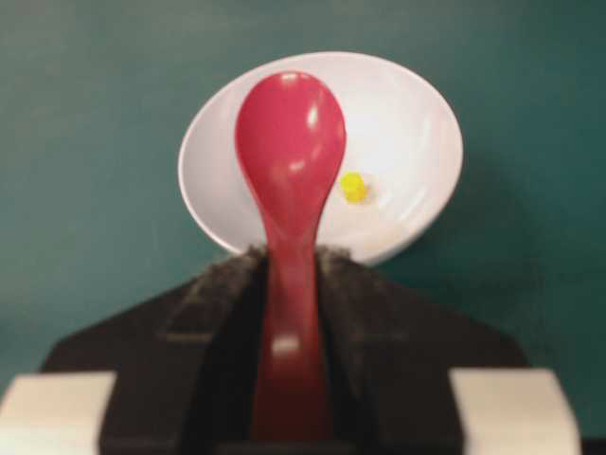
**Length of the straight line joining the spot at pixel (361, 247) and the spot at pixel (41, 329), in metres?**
about 0.20 m

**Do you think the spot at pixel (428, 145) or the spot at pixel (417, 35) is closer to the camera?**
the spot at pixel (428, 145)

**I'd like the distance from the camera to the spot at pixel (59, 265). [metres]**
about 0.39 m

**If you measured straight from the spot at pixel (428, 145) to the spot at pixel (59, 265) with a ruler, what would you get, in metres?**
about 0.24 m

